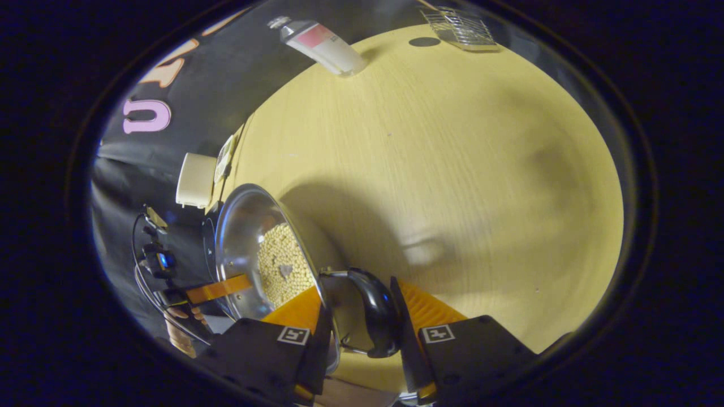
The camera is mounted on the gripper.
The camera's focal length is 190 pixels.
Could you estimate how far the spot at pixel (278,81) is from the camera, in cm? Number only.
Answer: 33.3
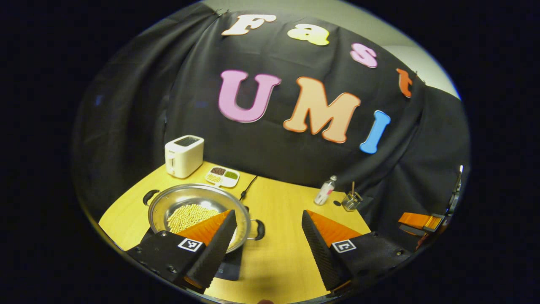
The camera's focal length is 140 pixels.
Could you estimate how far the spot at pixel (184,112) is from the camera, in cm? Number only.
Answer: 63.5
